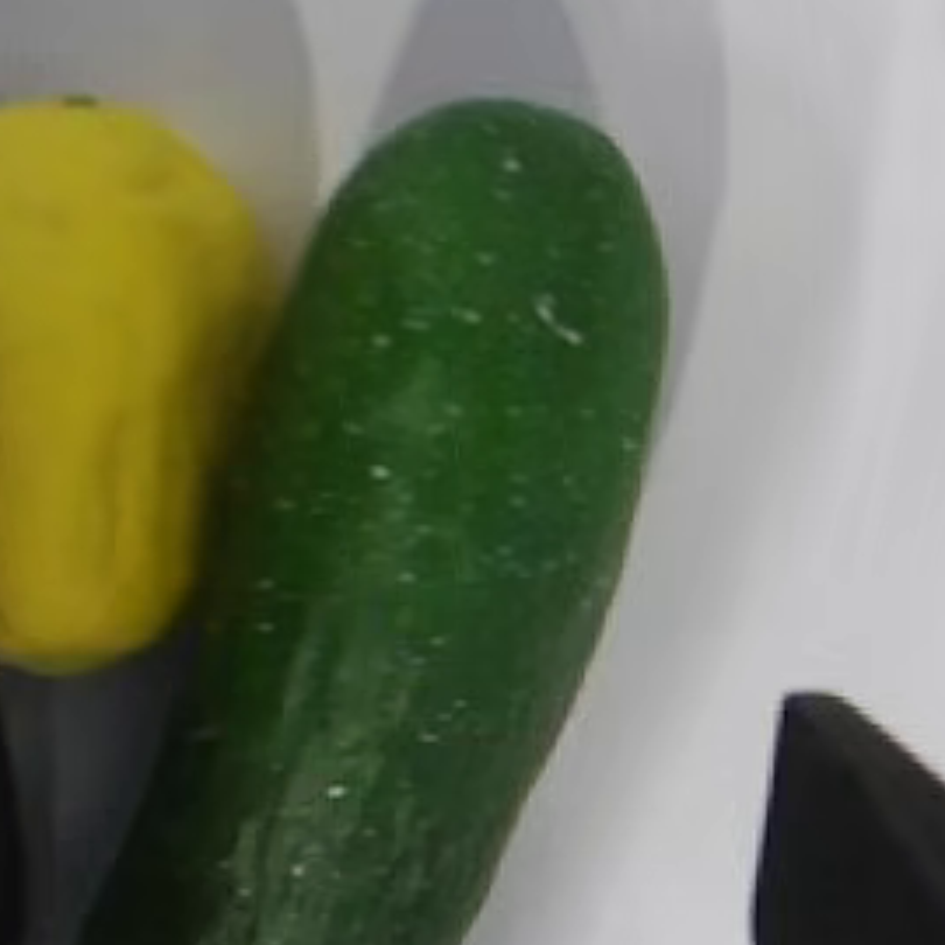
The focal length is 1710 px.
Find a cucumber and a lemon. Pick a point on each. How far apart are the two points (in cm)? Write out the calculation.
Cucumber: pixel (435, 470), depth ≈ 17.9 cm
Lemon: pixel (71, 302), depth ≈ 19.5 cm
Difference across the image ≈ 4.5 cm
Depth difference = 19.5 - 17.9 = 1.6 cm
Distance = √(difference across the image² + depth difference²) = √(4.5² + 1.6²) = 4.8 cm
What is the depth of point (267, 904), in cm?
19.4
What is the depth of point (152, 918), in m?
0.205
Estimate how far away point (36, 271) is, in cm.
19.6
